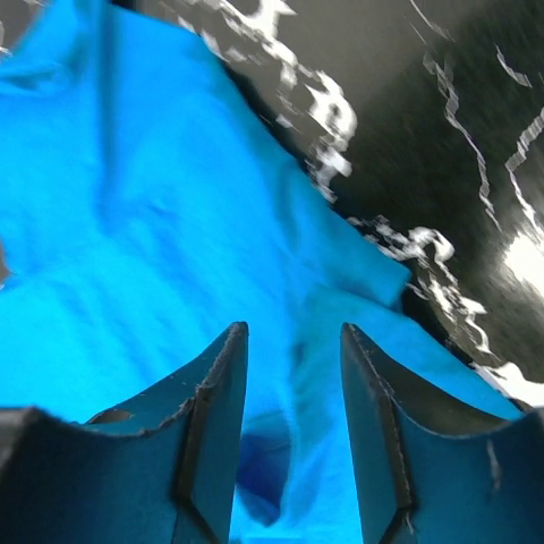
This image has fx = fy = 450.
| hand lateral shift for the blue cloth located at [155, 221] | left: 72 mm |
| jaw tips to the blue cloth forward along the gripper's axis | 90 mm |
